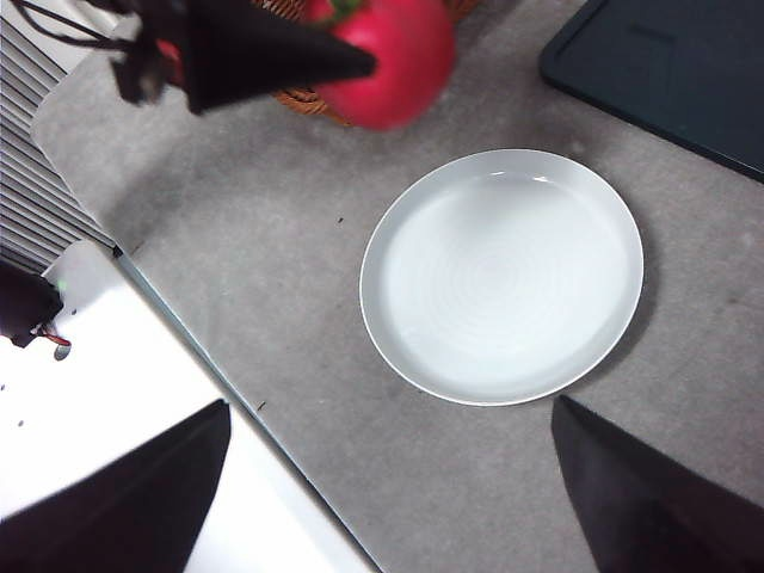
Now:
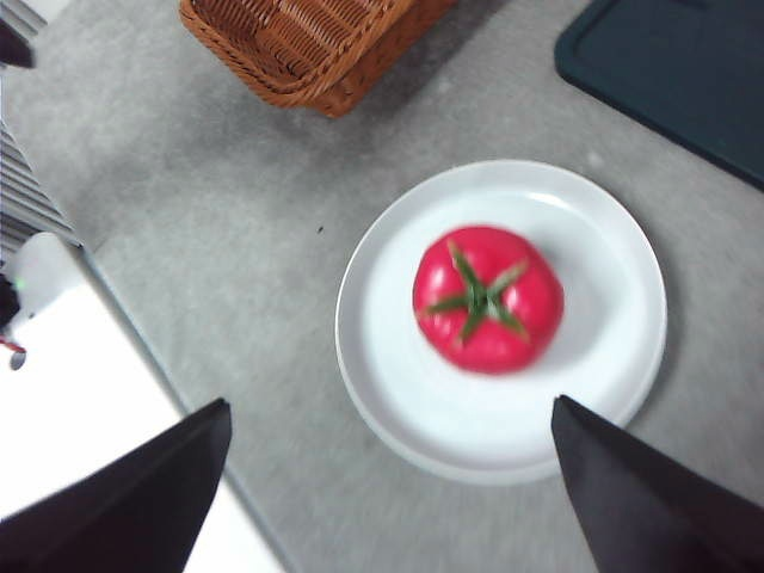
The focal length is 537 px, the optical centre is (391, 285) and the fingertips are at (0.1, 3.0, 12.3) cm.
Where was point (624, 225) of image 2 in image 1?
[606, 195]
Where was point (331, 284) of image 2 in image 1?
[352, 265]
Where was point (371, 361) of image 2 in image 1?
[393, 325]
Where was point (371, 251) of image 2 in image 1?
[387, 234]
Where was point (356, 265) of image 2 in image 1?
[374, 248]
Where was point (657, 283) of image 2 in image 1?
[636, 241]
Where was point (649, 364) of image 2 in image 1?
[632, 307]
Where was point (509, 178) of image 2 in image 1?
[503, 166]
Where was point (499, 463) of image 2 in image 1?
[509, 397]
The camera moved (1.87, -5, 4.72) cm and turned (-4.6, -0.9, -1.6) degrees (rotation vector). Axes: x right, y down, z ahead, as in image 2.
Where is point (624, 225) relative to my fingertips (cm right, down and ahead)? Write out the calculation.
Match in image 1: (606, 195)
Lens distortion: small
Corrected for the turn = (606, 195) rotated by (4.6, 0.9, 1.6) degrees = (623, 156)
Shift in y = 156 - 225 = -69 px
Pixels from centre = 156 - 285 = -129 px
Depth = (focal length * move down - pixels from centre * move ahead) / shift = (537 * (-5) - (-129) * 4.72) / (-69) = (-2685 - (-608.88)) / (-69) = -2076.12 / (-69) = 30.1 cm
Right of the camera = (x - centre x) * depth / focal length = (624 - 391) * 30.1 / 537 = 13.1 cm
Down from the camera = (y - centre y) * depth / focal length = (225 - 285) * 30.1 / 537 = -3.4 cm
From the fingertips = (right, down, depth) - fingertips = (13.1, -3.4, 30.1) - (0.1, 3.0, 12.3) = (13.0, -6.4, 17.8) cm
Between the fingers? no
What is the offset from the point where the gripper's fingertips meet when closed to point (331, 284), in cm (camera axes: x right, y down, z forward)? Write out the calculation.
Match in image 1: (352, 265)
Lens distortion: small
Corrected for the turn = (352, 265) rotated by (4.6, 0.9, 1.6) degrees = (361, 221)
Shift in y = 221 - 284 = -63 px
Pixels from centre = 221 - 285 = -64 px
Depth = (focal length * move down - pixels from centre * move ahead) / shift = (537 * (-5) - (-64) * 4.72) / (-63) = (-2685 - (-302.08)) / (-63) = -2382.92 / (-63) = 37.8 cm
Right of the camera = (x - centre x) * depth / focal length = (331 - 391) * 37.8 / 537 = -4.2 cm
Down from the camera = (y - centre y) * depth / focal length = (284 - 285) * 37.8 / 537 = -0.1 cm
From the fingertips = (right, down, depth) - fingertips = (-4.2, -0.1, 37.8) - (0.1, 3.0, 12.3) = (-4.3, -3.1, 25.5) cm
Between the fingers? no
